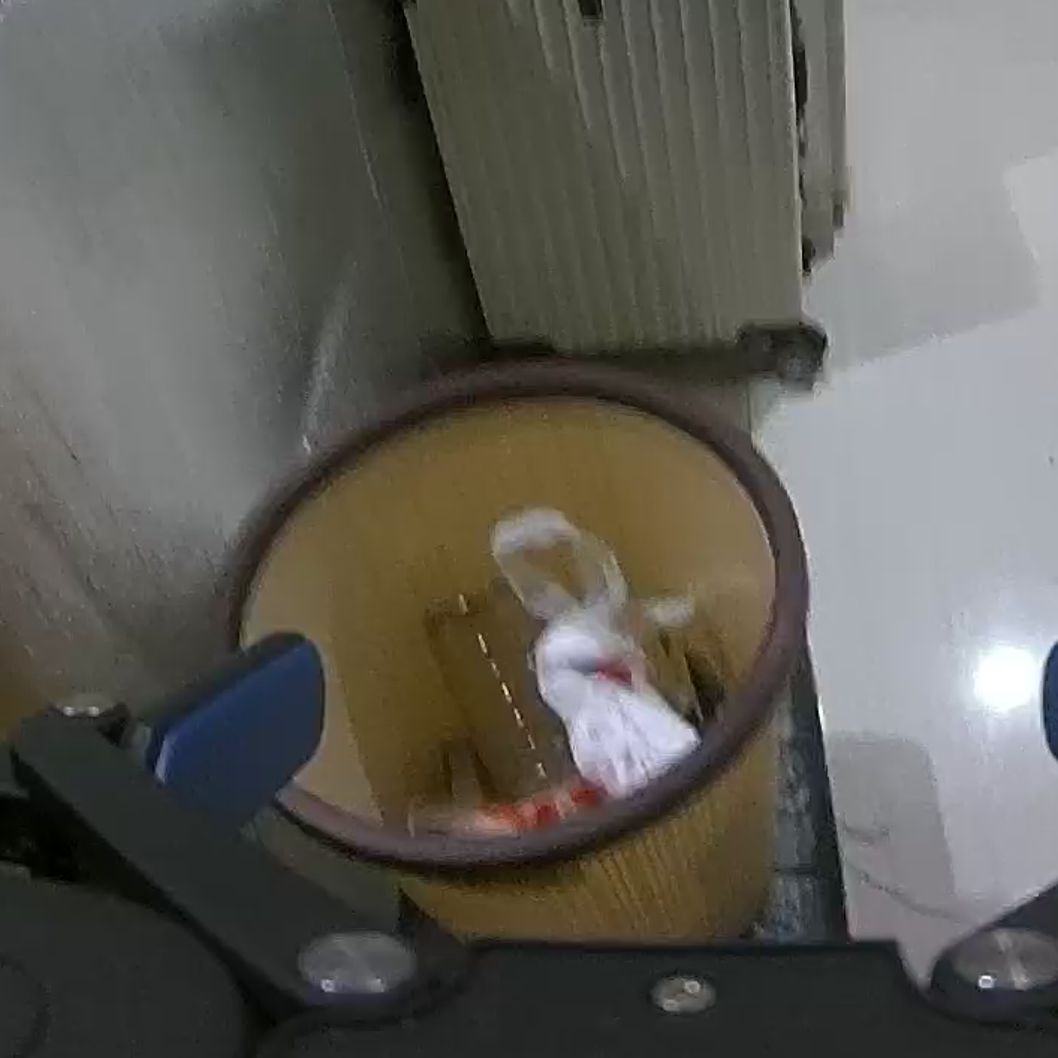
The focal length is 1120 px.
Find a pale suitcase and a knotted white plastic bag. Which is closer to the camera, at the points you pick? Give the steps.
Pale suitcase: pixel (605, 6), depth ≈ 92.8 cm
Knotted white plastic bag: pixel (630, 737), depth ≈ 45.8 cm
Compare the depths: 45.8 < 92.8
Answer: knotted white plastic bag
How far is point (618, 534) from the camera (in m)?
0.551
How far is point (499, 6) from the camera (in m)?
0.930
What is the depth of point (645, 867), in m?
0.406
